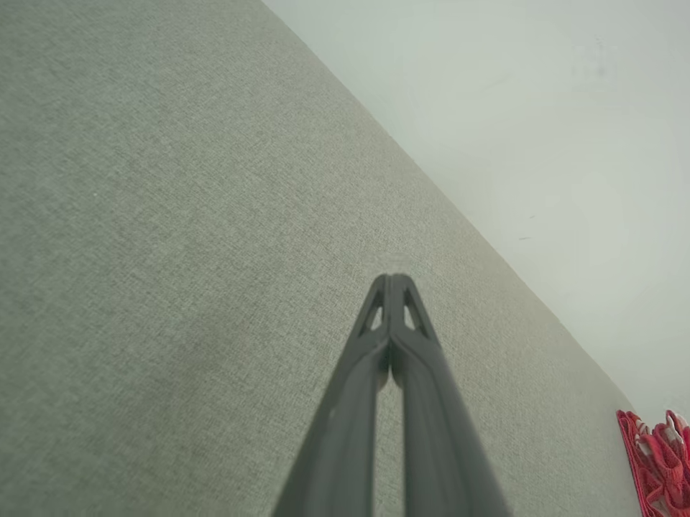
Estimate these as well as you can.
Question: I want the one farther from the camera, the spot at (669, 25) or the spot at (299, 331).
Answer: The spot at (669, 25).

Question: Distance between the spot at (299, 331) and the spot at (669, 25) please
(Unit: cm)
Answer: 57.6 cm.

Question: the camera and the spot at (238, 492) more than 31 cm apart? (yes/no)
Answer: No.

Question: How far away from the viewer does the spot at (93, 420) sit (cm)?
Answer: 12.4 cm.

Question: nearer the camera? the spot at (546, 375) or the spot at (353, 160)
Answer: The spot at (353, 160).

Question: So how far away from us is the spot at (24, 184) in this picture (cm)?
Answer: 14.0 cm.

Question: Give the 3D distance separating the spot at (93, 420) and the spot at (238, 492). (Unit: cm)
Answer: 5.8 cm.

